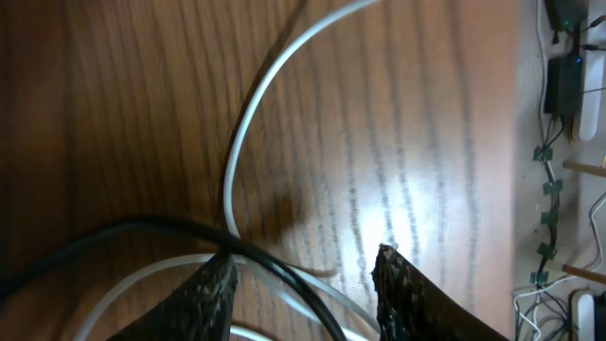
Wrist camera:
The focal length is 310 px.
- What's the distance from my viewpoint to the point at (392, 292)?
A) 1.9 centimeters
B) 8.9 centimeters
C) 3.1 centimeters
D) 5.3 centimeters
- B
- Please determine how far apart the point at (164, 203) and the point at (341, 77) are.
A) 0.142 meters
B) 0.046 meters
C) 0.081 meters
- C
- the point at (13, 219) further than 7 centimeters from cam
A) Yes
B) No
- A
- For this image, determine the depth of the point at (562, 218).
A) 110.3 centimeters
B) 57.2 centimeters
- A
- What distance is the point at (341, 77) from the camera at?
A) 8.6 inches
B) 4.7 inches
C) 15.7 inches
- B
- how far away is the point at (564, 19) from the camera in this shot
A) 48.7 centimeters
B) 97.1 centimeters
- B
